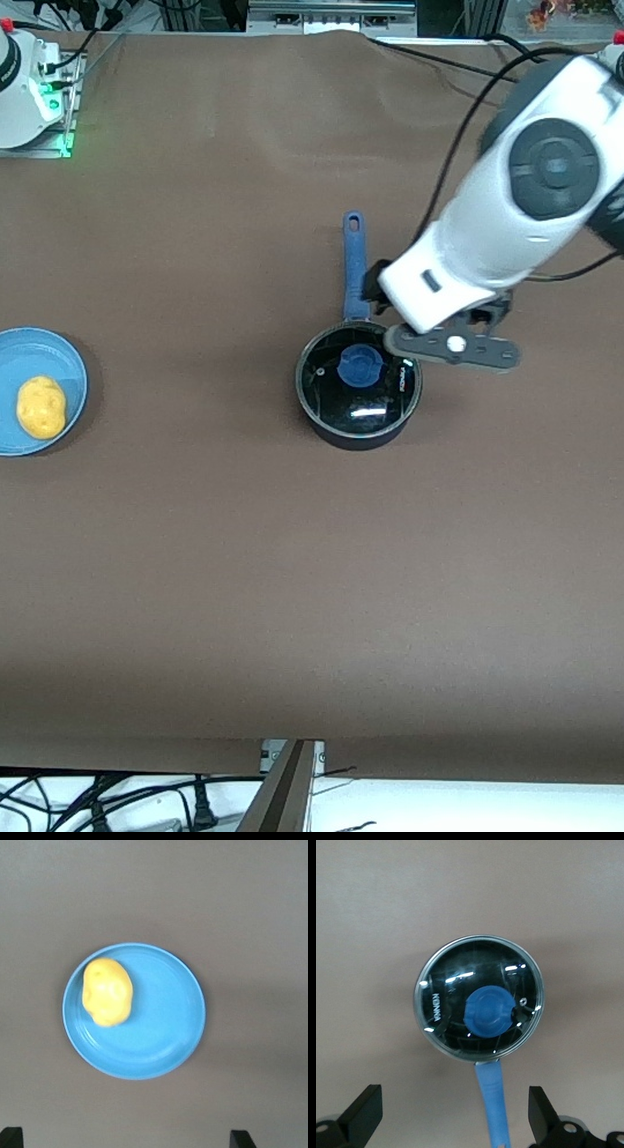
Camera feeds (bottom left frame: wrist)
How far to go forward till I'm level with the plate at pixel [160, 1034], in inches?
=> The plate at pixel [160, 1034] lies ahead of the gripper tips, along the gripper axis, by 14.0 inches.
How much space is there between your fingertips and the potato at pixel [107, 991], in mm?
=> From the end effector fingertips to the potato at pixel [107, 991] it is 304 millimeters.
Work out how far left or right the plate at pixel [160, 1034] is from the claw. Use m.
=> In the left-right direction, the plate at pixel [160, 1034] is displaced from the claw by 0.026 meters right.
